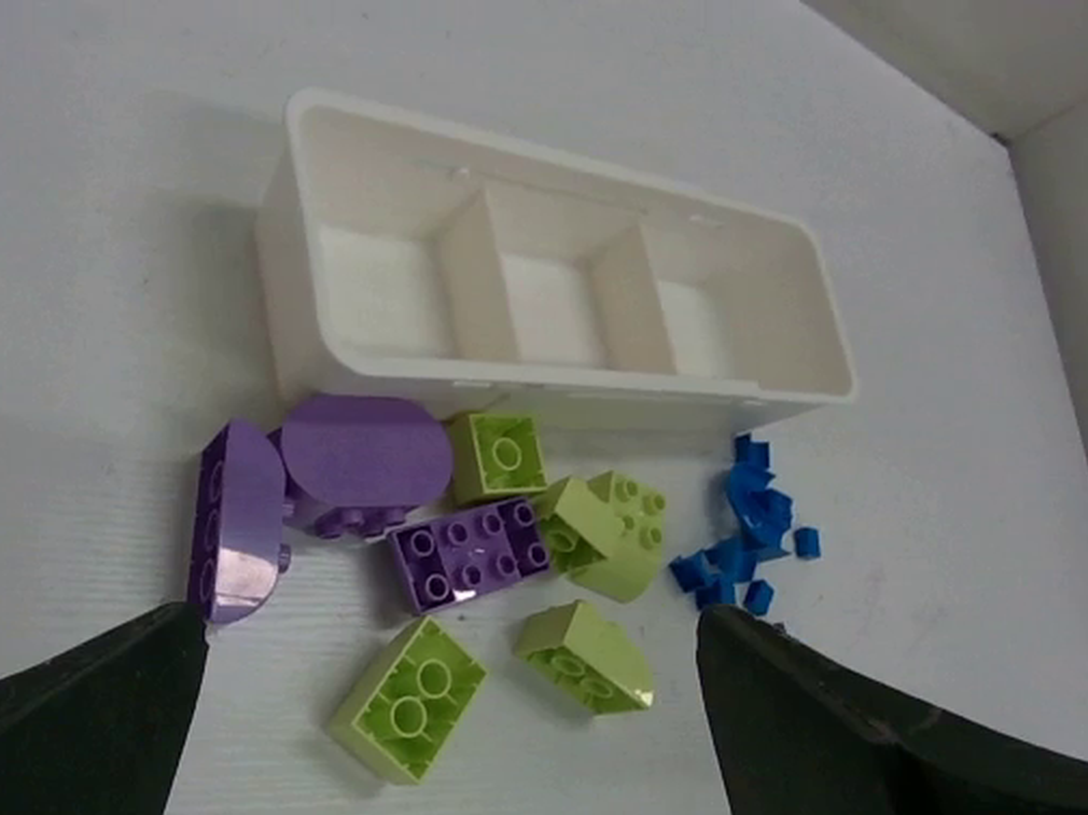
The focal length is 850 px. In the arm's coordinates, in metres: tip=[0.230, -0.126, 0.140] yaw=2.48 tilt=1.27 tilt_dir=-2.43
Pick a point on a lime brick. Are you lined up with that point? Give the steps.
Lime brick: at (410, 699)
Going straight down, the gripper lands at: (227, 708)
Gap right in the image ~ 0.054 m
Gap up in the image ~ 0.004 m
Image right, in the arm's axes = (cos(yaw), sin(yaw)) = (cos(2.48), sin(2.48)) = (-0.789, 0.614)
Image up, in the arm's axes = (-sin(yaw), cos(yaw)) = (-0.614, -0.789)
Move = gap right * image right + gap up * image up = 0.054 * (-0.789, 0.614) + 0.004 * (-0.614, -0.789) = (-0.045, 0.030) m
Target = tip + move = (0.230, -0.126) + (-0.045, 0.030) = (0.185, -0.096) m
Distance to move = sqrt((-0.045)**2 + 0.030**2) = 0.054 m
Lined up (within 0.02 m)? 0.054 >= 0.02, so no
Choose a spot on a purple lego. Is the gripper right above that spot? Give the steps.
Purple lego: at (462, 555)
Going straight down, the gripper lands at: (227, 708)
Gap right in the image ~ 0.075 m
Gap up in the image ~ 0.058 m
Image right, in the arm's axes = (cos(yaw), sin(yaw)) = (cos(2.48), sin(2.48)) = (-0.789, 0.614)
Image up, in the arm's axes = (-sin(yaw), cos(yaw)) = (-0.614, -0.789)
Move = gap right * image right + gap up * image up = 0.075 * (-0.789, 0.614) + 0.058 * (-0.614, -0.789) = (-0.095, 0.000) m
Target = tip + move = (0.230, -0.126) + (-0.095, 0.000) = (0.135, -0.126) m
Distance to move = sqrt((-0.095)**2 + 0.000**2) = 0.095 m
Lined up (within 0.02 m)? 0.095 >= 0.02, so no
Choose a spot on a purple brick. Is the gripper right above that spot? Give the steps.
Purple brick: at (367, 458)
Going straight down, the gripper lands at: (227, 708)
Gap right in the image ~ 0.029 m
Gap up in the image ~ 0.081 m
Image right, in the arm's axes = (cos(yaw), sin(yaw)) = (cos(2.48), sin(2.48)) = (-0.789, 0.614)
Image up, in the arm's axes = (-sin(yaw), cos(yaw)) = (-0.614, -0.789)
Move = gap right * image right + gap up * image up = 0.029 * (-0.789, 0.614) + 0.081 * (-0.614, -0.789) = (-0.073, -0.046) m
Target = tip + move = (0.230, -0.126) + (-0.073, -0.046) = (0.157, -0.172) m
Distance to move = sqrt((-0.073)**2 + (-0.046)**2) = 0.086 m
Lined up (within 0.02 m)? 0.086 >= 0.02, so no
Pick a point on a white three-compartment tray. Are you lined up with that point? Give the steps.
White three-compartment tray: at (453, 268)
Going straight down, the gripper lands at: (227, 708)
Gap right in the image ~ 0.070 m
Gap up in the image ~ 0.182 m
Image right, in the arm's axes = (cos(yaw), sin(yaw)) = (cos(2.48), sin(2.48)) = (-0.789, 0.614)
Image up, in the arm's axes = (-sin(yaw), cos(yaw)) = (-0.614, -0.789)
Move = gap right * image right + gap up * image up = 0.070 * (-0.789, 0.614) + 0.182 * (-0.614, -0.789) = (-0.167, -0.101) m
Target = tip + move = (0.230, -0.126) + (-0.167, -0.101) = (0.063, -0.227) m
Distance to move = sqrt((-0.167)**2 + (-0.101)**2) = 0.195 m
Lined up (within 0.02 m)? 0.195 >= 0.02, so no
